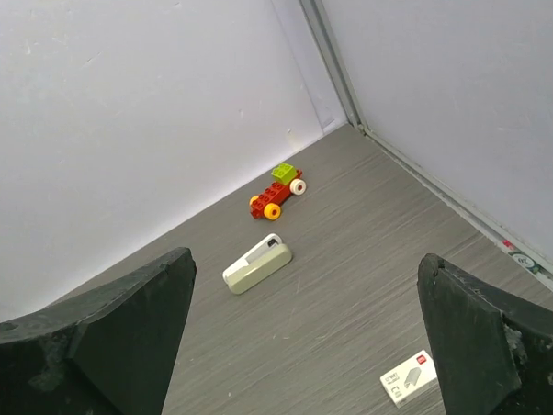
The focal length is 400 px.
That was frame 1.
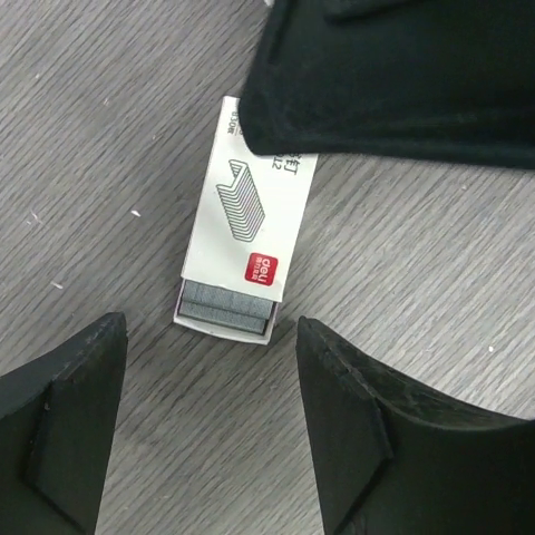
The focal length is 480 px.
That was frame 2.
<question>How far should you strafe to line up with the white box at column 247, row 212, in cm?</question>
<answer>right by 1.2</answer>
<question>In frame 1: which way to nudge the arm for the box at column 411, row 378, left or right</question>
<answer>right</answer>
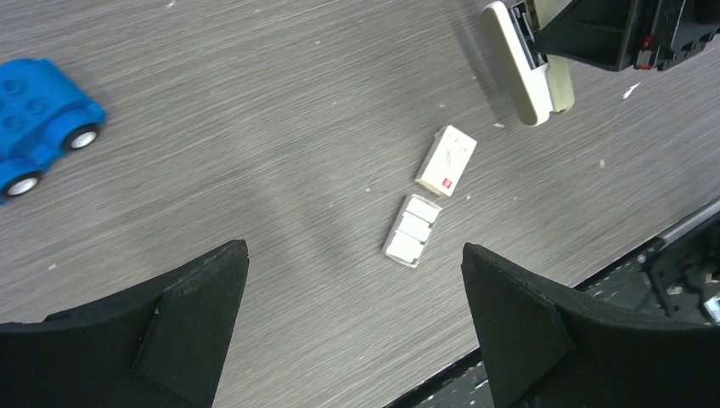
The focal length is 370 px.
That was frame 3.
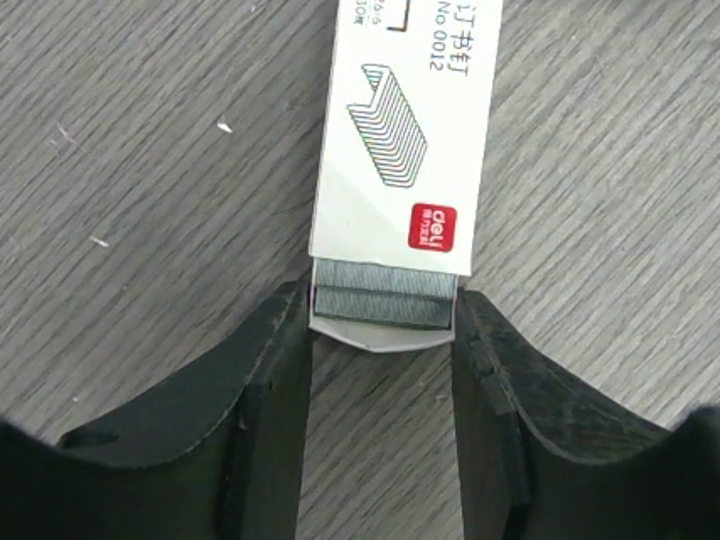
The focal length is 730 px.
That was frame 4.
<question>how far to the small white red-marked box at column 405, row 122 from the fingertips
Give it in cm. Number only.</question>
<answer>3.9</answer>
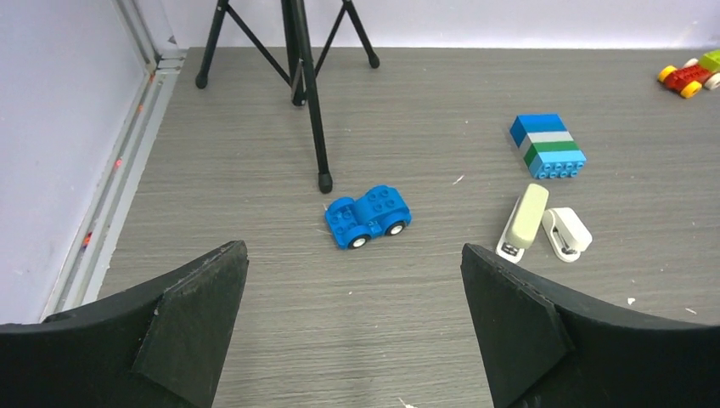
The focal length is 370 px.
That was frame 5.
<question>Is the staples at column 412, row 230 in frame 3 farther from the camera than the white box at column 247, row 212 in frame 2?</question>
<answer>yes</answer>
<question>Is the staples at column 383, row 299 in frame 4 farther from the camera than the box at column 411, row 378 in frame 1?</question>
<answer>no</answer>
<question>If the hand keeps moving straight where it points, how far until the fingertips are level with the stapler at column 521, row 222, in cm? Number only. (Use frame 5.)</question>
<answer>16.2</answer>
